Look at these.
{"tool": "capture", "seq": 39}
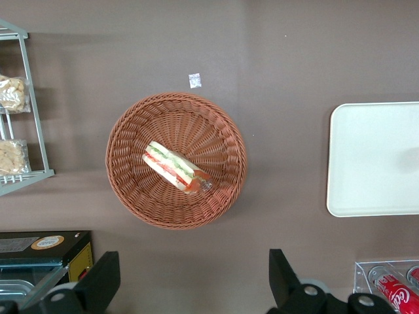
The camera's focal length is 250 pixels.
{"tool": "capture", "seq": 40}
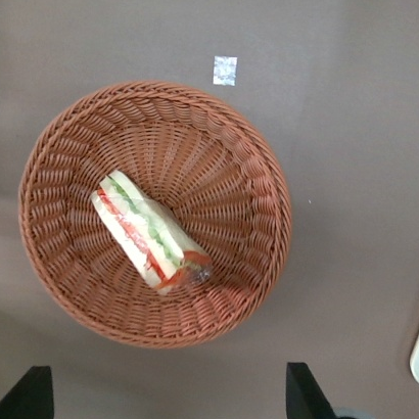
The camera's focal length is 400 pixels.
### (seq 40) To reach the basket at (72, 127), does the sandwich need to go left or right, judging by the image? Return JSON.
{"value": "left"}

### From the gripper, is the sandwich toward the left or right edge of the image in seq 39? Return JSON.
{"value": "left"}

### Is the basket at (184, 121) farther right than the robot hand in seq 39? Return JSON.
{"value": false}

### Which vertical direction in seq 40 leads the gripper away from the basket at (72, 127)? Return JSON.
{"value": "down"}

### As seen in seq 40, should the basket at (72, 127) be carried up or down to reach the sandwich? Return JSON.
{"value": "down"}

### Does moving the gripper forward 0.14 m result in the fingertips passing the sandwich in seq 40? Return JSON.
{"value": false}

